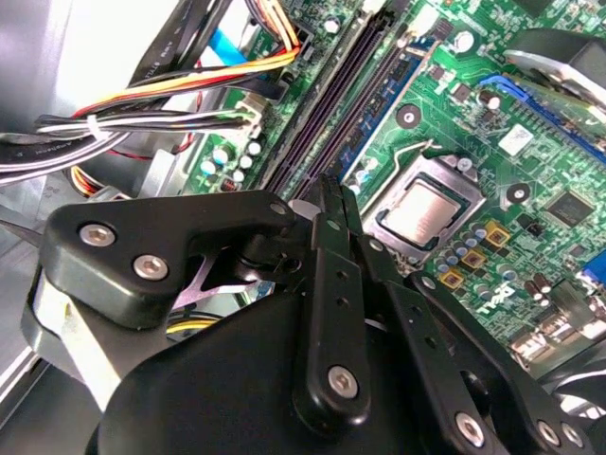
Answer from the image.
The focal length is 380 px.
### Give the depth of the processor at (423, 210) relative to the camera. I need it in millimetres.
I'd say 202 millimetres.

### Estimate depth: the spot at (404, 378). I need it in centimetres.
Maybe 8.0 centimetres.

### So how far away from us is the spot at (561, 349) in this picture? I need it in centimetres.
Maybe 23.2 centimetres.

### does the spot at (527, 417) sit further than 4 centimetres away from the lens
yes

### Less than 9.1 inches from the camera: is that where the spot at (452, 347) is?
yes

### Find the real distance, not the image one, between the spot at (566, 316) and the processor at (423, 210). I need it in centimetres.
It's about 10.9 centimetres.

